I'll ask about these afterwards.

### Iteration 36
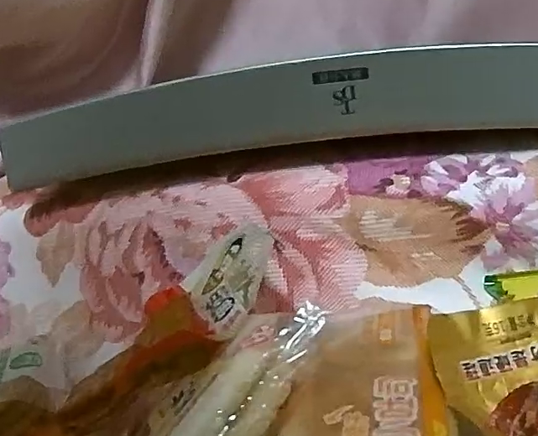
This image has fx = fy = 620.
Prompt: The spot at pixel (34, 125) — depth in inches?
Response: I'd estimate 11.5 in.


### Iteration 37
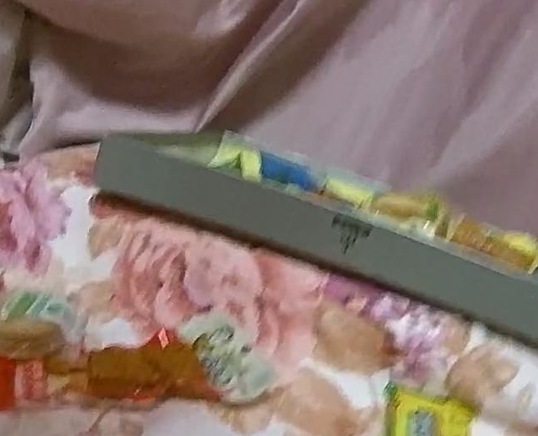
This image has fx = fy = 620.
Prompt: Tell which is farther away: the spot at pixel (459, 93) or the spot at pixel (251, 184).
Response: The spot at pixel (459, 93) is further.

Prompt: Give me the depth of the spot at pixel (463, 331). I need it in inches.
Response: Roughly 14.3 in.


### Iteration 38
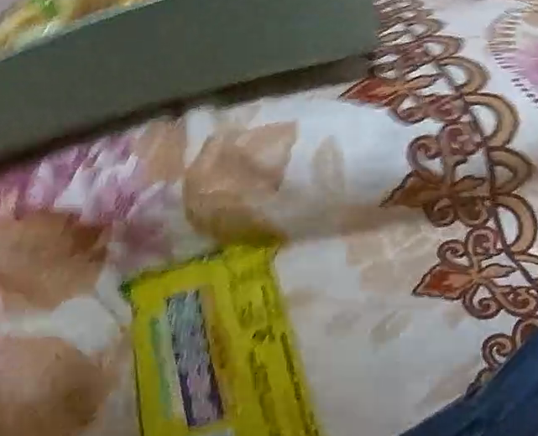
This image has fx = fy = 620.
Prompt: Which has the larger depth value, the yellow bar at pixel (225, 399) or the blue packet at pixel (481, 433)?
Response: The yellow bar is the farther one.

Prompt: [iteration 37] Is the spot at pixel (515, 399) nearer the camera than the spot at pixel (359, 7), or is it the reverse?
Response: Going with the spot at pixel (515, 399).

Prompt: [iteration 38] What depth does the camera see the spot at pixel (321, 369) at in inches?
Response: 7.1 in from the camera.

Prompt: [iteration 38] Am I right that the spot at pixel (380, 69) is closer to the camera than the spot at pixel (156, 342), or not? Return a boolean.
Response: false

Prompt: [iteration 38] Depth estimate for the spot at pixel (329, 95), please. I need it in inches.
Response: The spot at pixel (329, 95) sits about 8.3 in away.

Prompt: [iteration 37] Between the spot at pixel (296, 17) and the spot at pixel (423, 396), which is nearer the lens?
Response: The spot at pixel (423, 396) is in front.

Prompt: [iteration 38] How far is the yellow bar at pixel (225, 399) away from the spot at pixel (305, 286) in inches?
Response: Straight line: 2.2 in.

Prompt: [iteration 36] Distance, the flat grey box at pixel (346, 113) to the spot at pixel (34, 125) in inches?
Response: My estimate is 5.9 in.

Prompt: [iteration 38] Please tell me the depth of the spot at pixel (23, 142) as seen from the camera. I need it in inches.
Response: It's about 8.3 in away.

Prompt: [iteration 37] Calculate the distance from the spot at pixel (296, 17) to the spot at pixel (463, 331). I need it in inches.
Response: Approximately 14.1 in.

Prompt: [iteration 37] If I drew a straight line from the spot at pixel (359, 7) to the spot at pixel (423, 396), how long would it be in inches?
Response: roughly 18.8 in

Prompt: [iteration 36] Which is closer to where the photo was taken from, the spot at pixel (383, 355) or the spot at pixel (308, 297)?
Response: Going with the spot at pixel (383, 355).

